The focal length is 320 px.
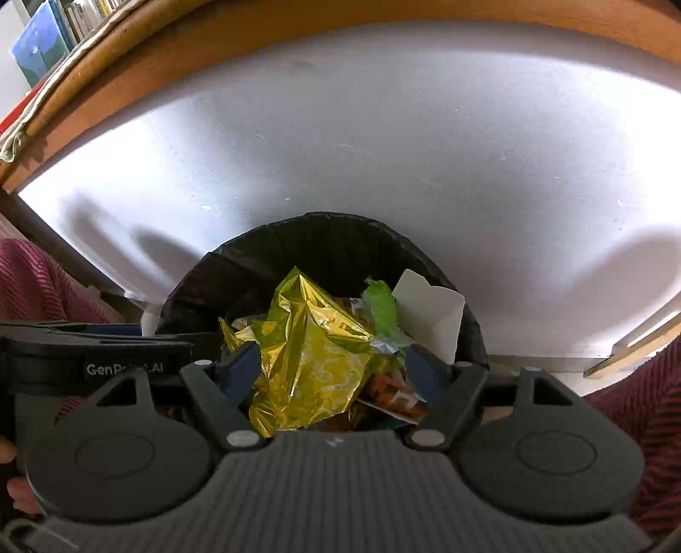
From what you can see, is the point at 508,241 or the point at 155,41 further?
the point at 508,241

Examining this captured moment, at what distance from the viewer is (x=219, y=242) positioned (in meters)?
0.400

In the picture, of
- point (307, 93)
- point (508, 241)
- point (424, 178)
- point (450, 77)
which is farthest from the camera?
point (508, 241)

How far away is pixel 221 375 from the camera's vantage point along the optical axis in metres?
0.096

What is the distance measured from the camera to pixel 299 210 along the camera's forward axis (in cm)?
30.6

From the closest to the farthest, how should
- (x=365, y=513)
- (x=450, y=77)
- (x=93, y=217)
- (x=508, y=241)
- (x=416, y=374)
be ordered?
(x=365, y=513) → (x=416, y=374) → (x=450, y=77) → (x=508, y=241) → (x=93, y=217)

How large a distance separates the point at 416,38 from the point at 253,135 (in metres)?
0.151

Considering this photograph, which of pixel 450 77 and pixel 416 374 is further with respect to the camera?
pixel 450 77

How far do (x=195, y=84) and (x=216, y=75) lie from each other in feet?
0.075

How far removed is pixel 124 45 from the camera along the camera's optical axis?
5.18 inches

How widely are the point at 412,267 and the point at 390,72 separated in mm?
169

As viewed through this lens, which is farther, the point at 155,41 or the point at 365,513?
the point at 155,41

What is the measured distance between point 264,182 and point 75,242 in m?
0.684

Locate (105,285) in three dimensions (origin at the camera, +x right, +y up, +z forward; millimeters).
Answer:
(-690, -38, 768)

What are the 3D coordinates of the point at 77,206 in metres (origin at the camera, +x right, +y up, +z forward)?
(-0.482, 0.123, 0.435)

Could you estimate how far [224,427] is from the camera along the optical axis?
0.193 feet

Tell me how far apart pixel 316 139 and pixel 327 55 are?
0.072 meters

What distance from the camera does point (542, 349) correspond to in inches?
15.25

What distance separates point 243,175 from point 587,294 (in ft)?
1.263

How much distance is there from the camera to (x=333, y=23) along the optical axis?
4.89 inches

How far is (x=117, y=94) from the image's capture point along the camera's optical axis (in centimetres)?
18.1

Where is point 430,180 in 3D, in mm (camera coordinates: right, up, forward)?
(73, 71, 230)

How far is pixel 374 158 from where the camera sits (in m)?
0.229
